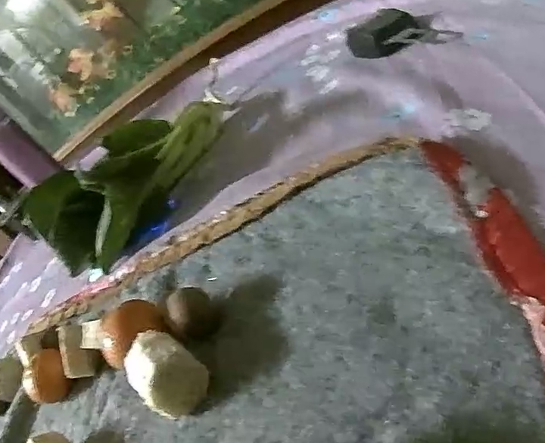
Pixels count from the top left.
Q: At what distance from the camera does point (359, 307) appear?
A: That's 16.0 centimeters.
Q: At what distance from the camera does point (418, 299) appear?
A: That's 14.6 centimeters.
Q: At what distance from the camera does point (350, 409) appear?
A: That's 13.1 centimeters.
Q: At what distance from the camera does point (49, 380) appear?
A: That's 23.5 centimeters.
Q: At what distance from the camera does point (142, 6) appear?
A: That's 129.4 centimeters.
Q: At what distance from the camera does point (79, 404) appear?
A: That's 22.5 centimeters.
